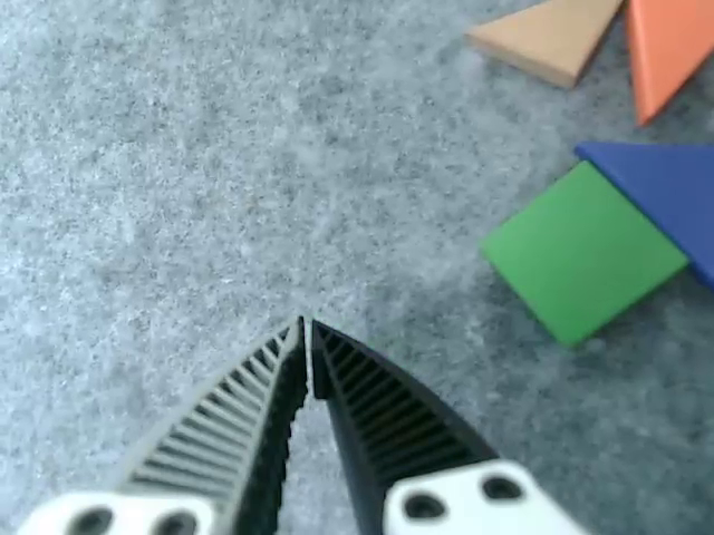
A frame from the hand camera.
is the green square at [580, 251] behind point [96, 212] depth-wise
No.

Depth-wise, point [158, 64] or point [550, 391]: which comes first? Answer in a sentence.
It looks like point [550, 391] is nearer.

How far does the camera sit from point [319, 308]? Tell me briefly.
Roughly 6.1 inches from the viewpoint.

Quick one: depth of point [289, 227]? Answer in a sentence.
That's 6.3 inches.

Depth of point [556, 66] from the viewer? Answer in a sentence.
The depth is 5.5 inches.

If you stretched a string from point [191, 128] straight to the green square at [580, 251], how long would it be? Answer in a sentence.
I get 5.2 inches.

